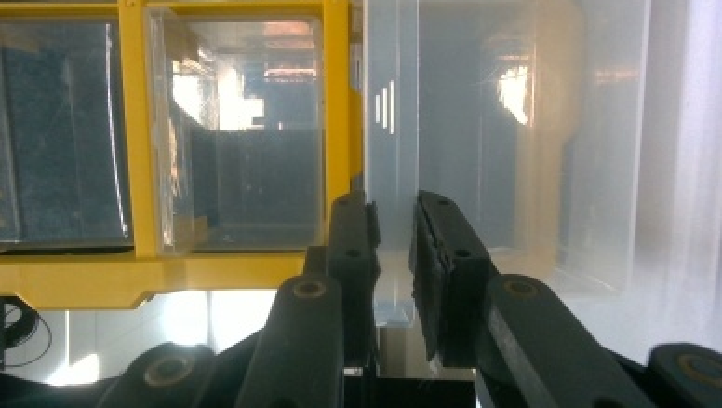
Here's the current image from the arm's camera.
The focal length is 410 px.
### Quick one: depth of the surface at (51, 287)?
18.3 centimeters.

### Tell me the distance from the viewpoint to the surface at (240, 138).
The depth is 20.3 centimeters.

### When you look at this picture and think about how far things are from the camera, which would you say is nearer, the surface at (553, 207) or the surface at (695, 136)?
The surface at (695, 136) is closest.

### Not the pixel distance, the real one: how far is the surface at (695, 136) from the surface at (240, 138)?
Around 18.2 centimeters.

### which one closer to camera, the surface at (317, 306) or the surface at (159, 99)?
Looks like the surface at (317, 306).

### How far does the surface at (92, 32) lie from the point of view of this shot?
18.9 centimeters from the camera.

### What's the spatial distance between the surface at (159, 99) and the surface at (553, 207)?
approx 18.9 centimeters

